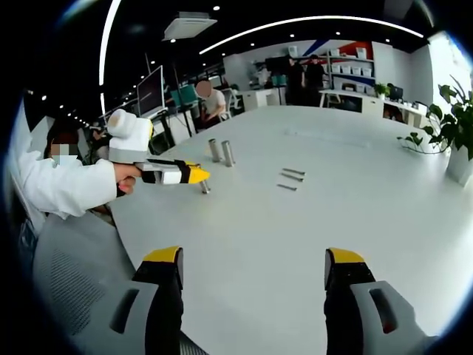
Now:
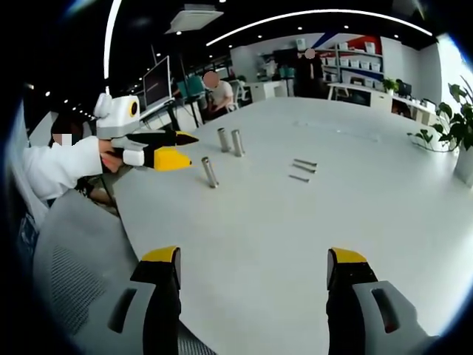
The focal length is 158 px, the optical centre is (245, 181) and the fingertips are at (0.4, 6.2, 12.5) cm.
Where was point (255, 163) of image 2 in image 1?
[245, 172]
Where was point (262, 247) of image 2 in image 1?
[254, 253]
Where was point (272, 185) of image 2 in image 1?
[261, 194]
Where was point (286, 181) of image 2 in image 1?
[275, 190]
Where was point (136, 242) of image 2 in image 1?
[130, 250]
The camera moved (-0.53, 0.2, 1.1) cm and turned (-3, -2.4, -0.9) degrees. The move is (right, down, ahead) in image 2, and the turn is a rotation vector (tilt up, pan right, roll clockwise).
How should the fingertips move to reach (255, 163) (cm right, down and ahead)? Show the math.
Same point in image 1: (245, 172)
Lens distortion: small
Without the rotation = (245, 172) rotated by (3, 2.4, 0.9) degrees = (252, 164)
Disparity in x = 252 - 255 = -3 px, too small to triangulate
Depth by eye ≈ 34.5 cm
Right of the camera ≈ 2.1 cm
Down from the camera ≈ -4.1 cm
From the fingertips = (right, down, depth) - fingertips = (2.1, -4.1, 34.5) - (0.4, 6.2, 12.5) = (1.7, -10.3, 22.0) cm
Between the fingers? no
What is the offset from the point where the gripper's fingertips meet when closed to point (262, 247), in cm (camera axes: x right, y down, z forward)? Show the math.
Same point in image 1: (254, 253)
Lens distortion: small
Without the rotation = (254, 253) rotated by (3, 2.4, 0.9) degrees = (259, 244)
Disparity in x = 259 - 262 = -3 px, too small to triangulate
Depth by eye ≈ 18.5 cm
Right of the camera ≈ 2.1 cm
Down from the camera ≈ 8.3 cm
From the fingertips = (right, down, depth) - fingertips = (2.1, 8.3, 18.5) - (0.4, 6.2, 12.5) = (1.7, 2.1, 6.0) cm
Between the fingers? no
